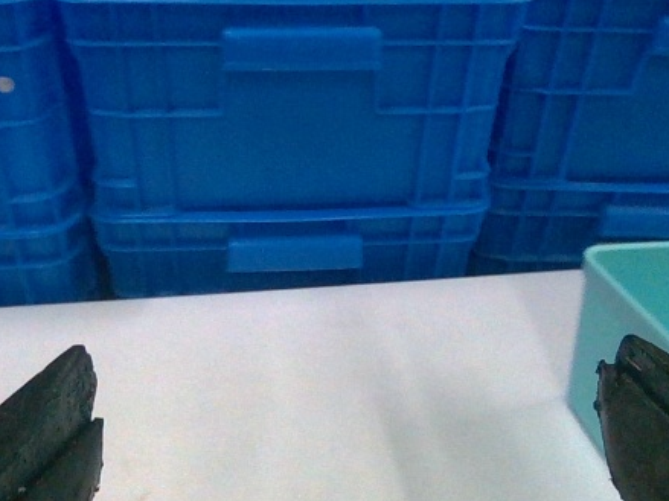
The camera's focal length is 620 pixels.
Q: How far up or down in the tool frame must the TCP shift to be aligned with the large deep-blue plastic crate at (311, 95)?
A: Down: 0.069 metres.
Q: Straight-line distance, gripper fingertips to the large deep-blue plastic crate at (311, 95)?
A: 0.354 metres.
